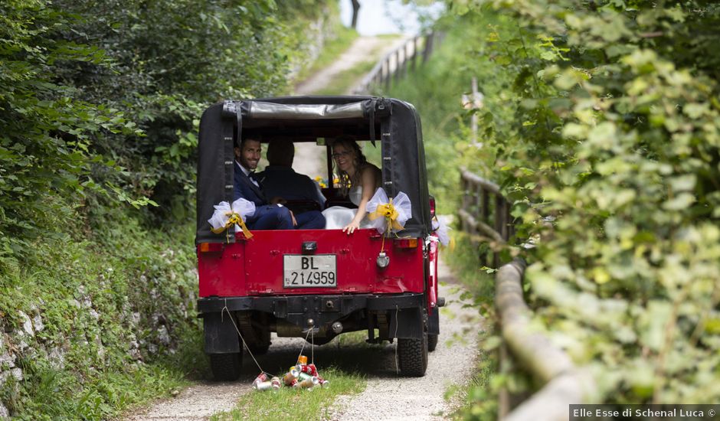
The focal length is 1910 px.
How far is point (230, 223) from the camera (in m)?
16.78
